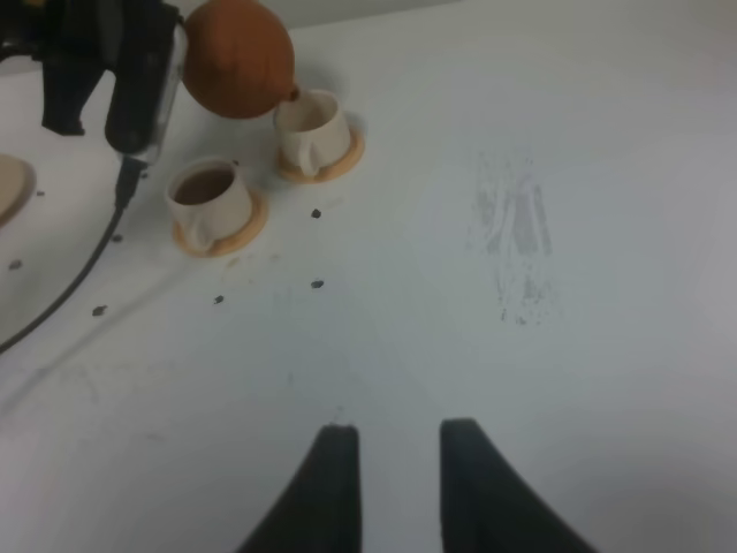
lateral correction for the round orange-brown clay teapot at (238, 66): Left 0.08 m.
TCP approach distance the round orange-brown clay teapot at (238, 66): 0.35 m.
